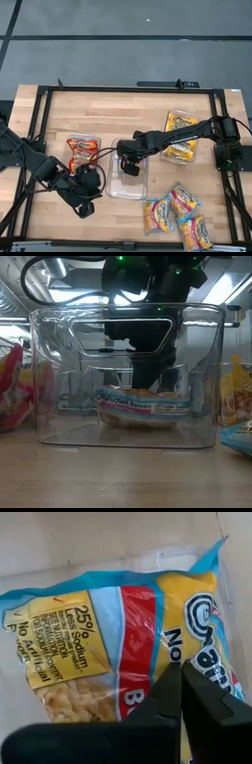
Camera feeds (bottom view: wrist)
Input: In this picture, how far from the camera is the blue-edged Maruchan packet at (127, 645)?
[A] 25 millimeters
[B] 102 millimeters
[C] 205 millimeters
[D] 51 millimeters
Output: [B]
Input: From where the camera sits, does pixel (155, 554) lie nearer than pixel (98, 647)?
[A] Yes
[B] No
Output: [B]
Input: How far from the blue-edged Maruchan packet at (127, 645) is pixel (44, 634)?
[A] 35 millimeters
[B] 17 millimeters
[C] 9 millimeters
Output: [A]
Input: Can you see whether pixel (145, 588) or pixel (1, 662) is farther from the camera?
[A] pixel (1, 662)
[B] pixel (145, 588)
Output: [A]
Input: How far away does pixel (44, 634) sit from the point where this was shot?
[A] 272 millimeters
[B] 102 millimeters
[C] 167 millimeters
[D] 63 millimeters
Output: [B]
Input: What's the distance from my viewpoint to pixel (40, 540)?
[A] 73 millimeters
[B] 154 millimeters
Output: [B]
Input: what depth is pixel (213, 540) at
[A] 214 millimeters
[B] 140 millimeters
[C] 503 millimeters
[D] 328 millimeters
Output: [B]
